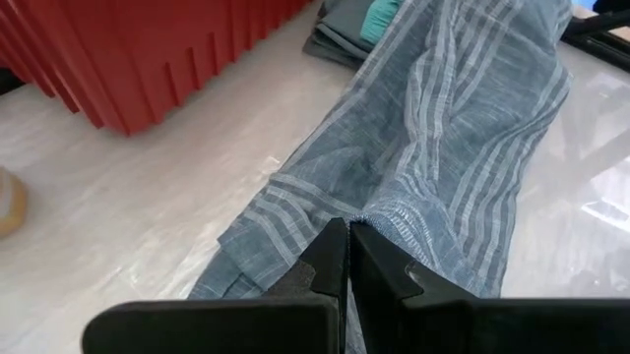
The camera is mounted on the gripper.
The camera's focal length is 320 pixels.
Question: please estimate depth for point [20, 307]
Tell me briefly.
Answer: About 236 millimetres from the camera.

Question: Between point [291, 263] and point [338, 75], which is further from where the shot was taken? Tell me briefly.
Answer: Point [338, 75], by depth.

Question: Depth of point [120, 232] from the viewer? Answer in a sentence.
Answer: It's roughly 277 millimetres from the lens.

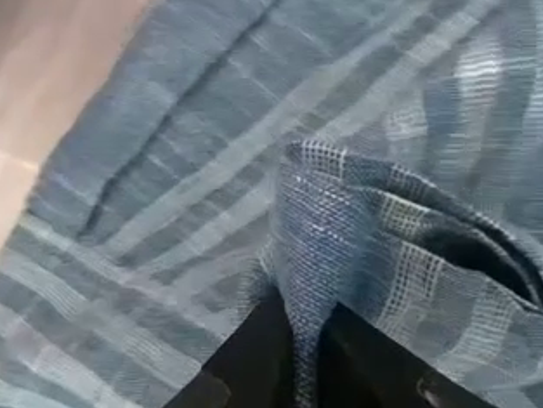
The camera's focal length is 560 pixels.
Question: please estimate depth for point [384, 7]
Tell me briefly.
Answer: About 168 millimetres from the camera.

Question: Depth of point [106, 235] from the viewer? Answer in a sentence.
Answer: It's roughly 173 millimetres from the lens.

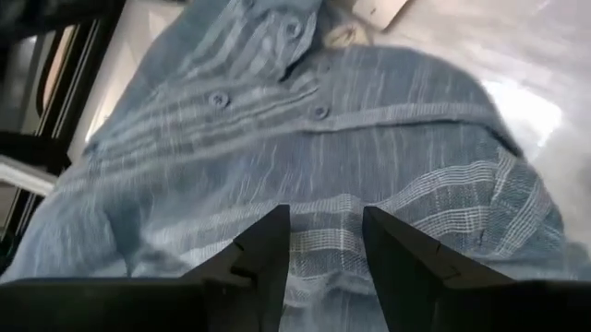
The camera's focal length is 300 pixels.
Question: please estimate depth for point [547, 54]
Tell me briefly.
Answer: About 160 millimetres from the camera.

Question: Depth of point [396, 288] from the viewer? Answer in a sentence.
Answer: It's roughly 77 millimetres from the lens.

